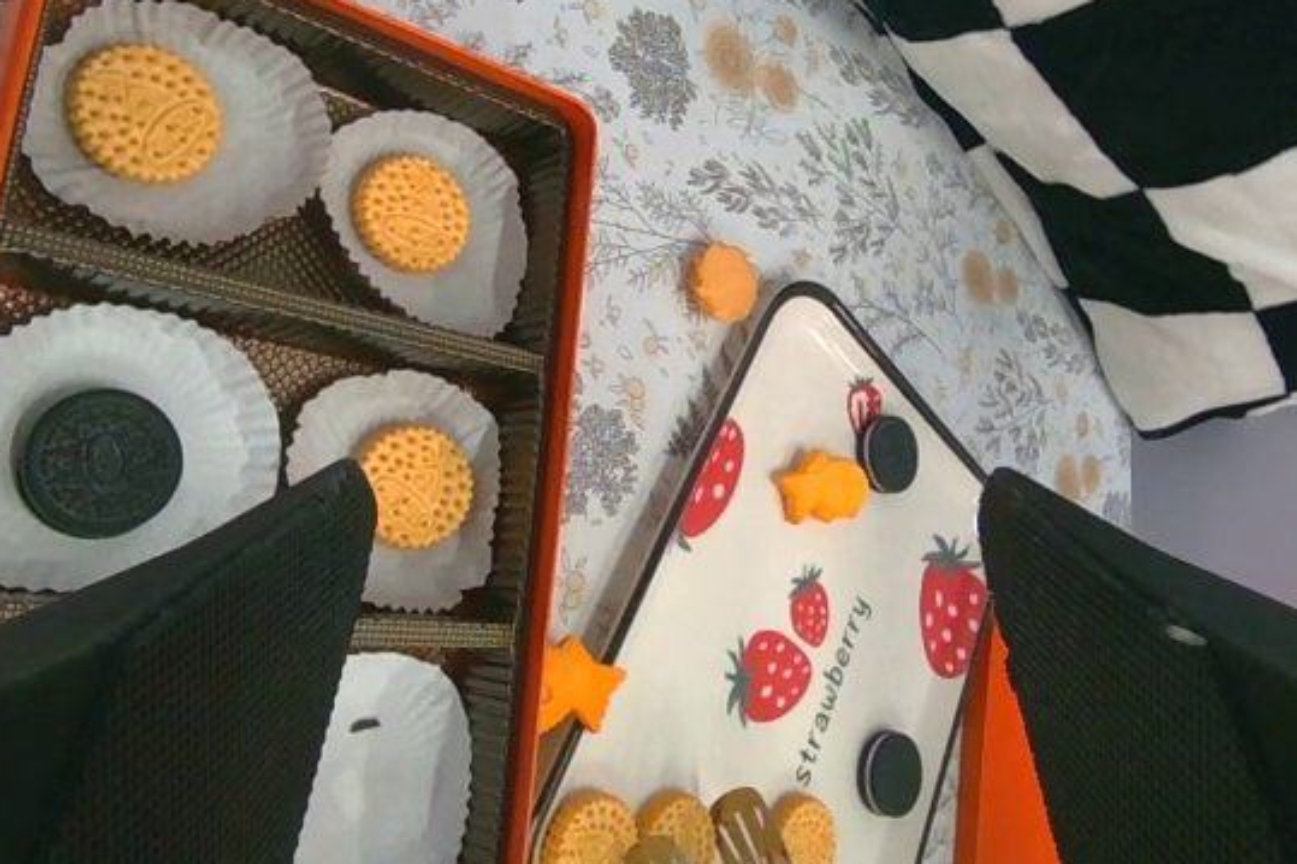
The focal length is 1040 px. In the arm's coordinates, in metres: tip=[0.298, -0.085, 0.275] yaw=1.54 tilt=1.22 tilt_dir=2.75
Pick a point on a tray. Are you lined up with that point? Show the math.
Tray: at (301, 335)
Going straight down, the gripper lands at: (137, 518)
Gap right in the image ≈ 0.044 m
Gap up in the image ≈ 0.064 m
Image right, in the arm's axes = (cos(yaw), sin(yaw)) = (cos(1.54), sin(1.54)) = (0.031, 1.000)
Image up, in the arm's axes = (-sin(yaw), cos(yaw)) = (-1.000, 0.031)
Move = gap right × image right + gap up × image up = 0.044 × (0.031, 1.000) + 0.064 × (-1.000, 0.031) = (-0.063, 0.046) m
Goal = tip + move = (0.298, -0.085) + (-0.063, 0.046) = (0.235, -0.039) m
Distance to move = √((-0.063)² + 0.046²) = 0.078 m
Lined up (within 0.02 m)? 0.078 ≥ 0.02, so no
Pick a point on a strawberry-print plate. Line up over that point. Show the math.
Strawberry-print plate: at (797, 638)
Going straight down, the gripper lands at: (137, 518)
Gap right in the image ≈ 0.337 m
Gap up in the image ≈ -0.053 m
Image right, in the arm's axes = (cos(yaw), sin(yaw)) = (cos(1.54), sin(1.54)) = (0.031, 1.000)
Image up, in the arm's axes = (-sin(yaw), cos(yaw)) = (-1.000, 0.031)
Move = gap right × image right + gap up × image up = 0.337 × (0.031, 1.000) + (-0.053) × (-1.000, 0.031) = (0.063, 0.335) m
Goal = tip + move = (0.298, -0.085) + (0.063, 0.335) = (0.361, 0.250) m
Distance to move = √(0.063² + 0.335²) = 0.341 m
Lined up before moving (within 0.02 m)? 0.341 ≥ 0.02, so no
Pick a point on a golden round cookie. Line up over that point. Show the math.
Golden round cookie: at (138, 95)
Going straight down, the gripper lands at: (137, 518)
Gap right in the image ≈ -0.015 m
Gap up in the image ≈ 0.138 m
Image right, in the arm's axes = (cos(yaw), sin(yaw)) = (cos(1.54), sin(1.54)) = (0.031, 1.000)
Image up, in the arm's axes = (-sin(yaw), cos(yaw)) = (-1.000, 0.031)
Move = gap right × image right + gap up × image up = -0.015 × (0.031, 1.000) + 0.138 × (-1.000, 0.031) = (-0.138, -0.011) m
Goal = tip + move = (0.298, -0.085) + (-0.138, -0.011) = (0.160, -0.096) m
Distance to move = √((-0.138)² + (-0.011)²) = 0.138 m
Lined up before moving (within 0.02 m)? 0.138 ≥ 0.02, so no
